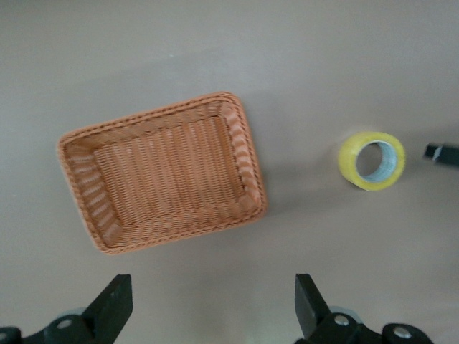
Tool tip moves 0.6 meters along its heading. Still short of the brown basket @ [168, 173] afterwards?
no
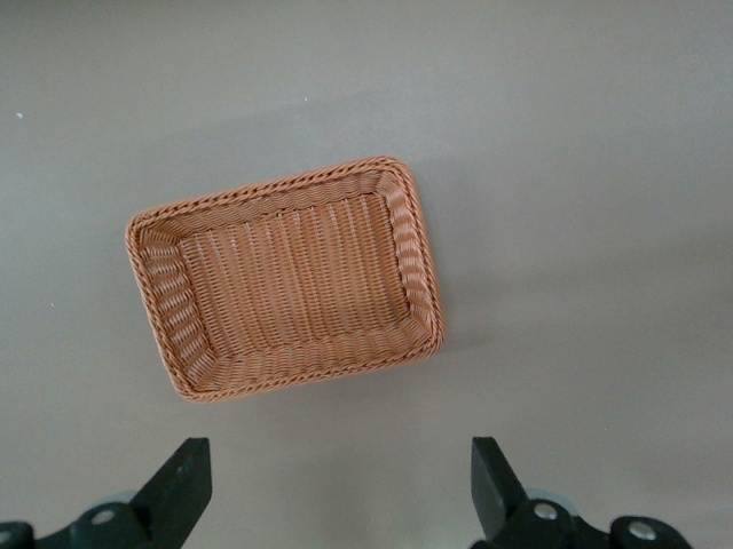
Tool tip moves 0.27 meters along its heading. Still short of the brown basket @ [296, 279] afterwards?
yes
